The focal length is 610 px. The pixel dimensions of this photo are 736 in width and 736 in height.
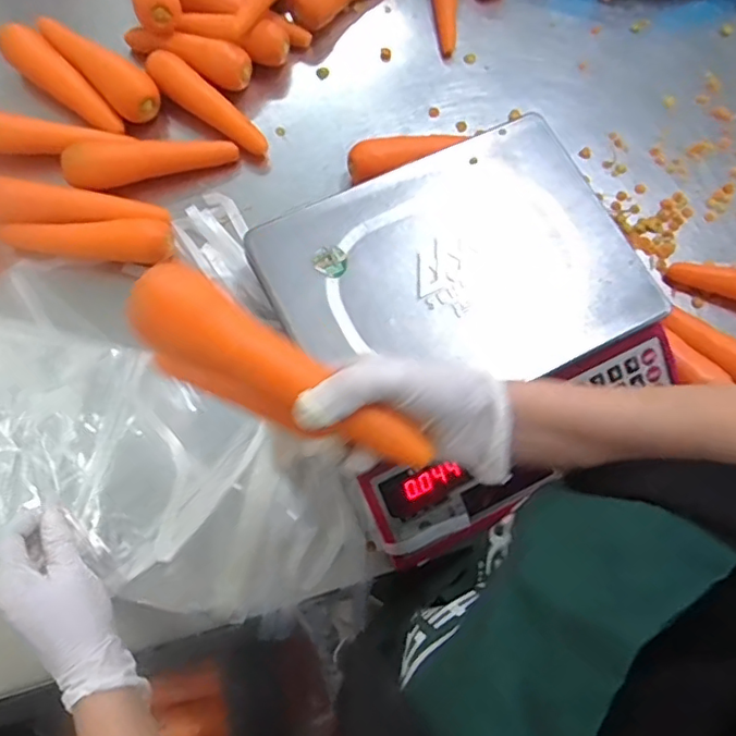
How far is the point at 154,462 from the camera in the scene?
1.846 ft

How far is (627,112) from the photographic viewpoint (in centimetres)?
70.4

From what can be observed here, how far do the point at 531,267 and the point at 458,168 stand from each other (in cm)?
11.1

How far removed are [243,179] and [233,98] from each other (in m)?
0.113

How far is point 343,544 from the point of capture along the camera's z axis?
1.766ft

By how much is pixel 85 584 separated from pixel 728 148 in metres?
0.773

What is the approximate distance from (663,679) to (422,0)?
77.0cm

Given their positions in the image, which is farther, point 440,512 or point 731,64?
point 731,64

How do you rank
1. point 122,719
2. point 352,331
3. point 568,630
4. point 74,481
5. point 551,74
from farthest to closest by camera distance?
1. point 551,74
2. point 74,481
3. point 352,331
4. point 122,719
5. point 568,630

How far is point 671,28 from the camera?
736mm

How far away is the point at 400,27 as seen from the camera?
2.385 ft

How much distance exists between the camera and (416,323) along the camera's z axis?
0.498m

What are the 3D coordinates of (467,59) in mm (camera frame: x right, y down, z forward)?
(116, -361, 717)

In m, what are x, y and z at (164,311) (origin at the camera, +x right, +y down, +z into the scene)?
(-0.104, -0.029, 0.315)

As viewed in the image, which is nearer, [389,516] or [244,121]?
[389,516]

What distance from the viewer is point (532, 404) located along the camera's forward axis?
14.06 inches

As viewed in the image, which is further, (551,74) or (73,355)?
(551,74)

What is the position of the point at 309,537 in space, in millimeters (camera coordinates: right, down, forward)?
(-50, 146, 531)

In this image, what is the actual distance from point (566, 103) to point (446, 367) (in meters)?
0.505

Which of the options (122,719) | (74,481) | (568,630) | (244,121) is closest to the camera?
(568,630)

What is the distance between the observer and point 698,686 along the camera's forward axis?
0.206 m

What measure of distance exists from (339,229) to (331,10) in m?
0.349

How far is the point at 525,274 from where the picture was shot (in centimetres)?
51.7
